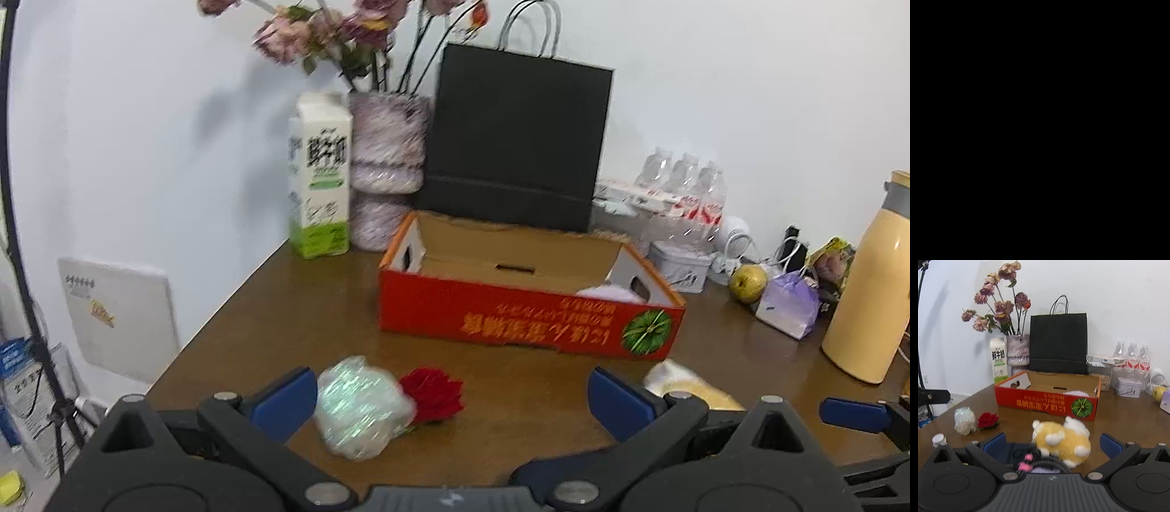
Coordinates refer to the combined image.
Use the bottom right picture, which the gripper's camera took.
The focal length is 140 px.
farther object (the point at (961, 465) | the white cap located at (939, 440)) ... the white cap located at (939, 440)
the pear located at (1159, 393) depth ... 43.3 centimeters
farther from lens, the yellow-and-white plush toy located at (1062, 442) or the tin located at (1128, 387) ... the tin
the red cardboard box located at (1047, 403) distance from lens ... 40.3 centimeters
more distant: the point at (994, 446) or the point at (1139, 342) ... the point at (1139, 342)
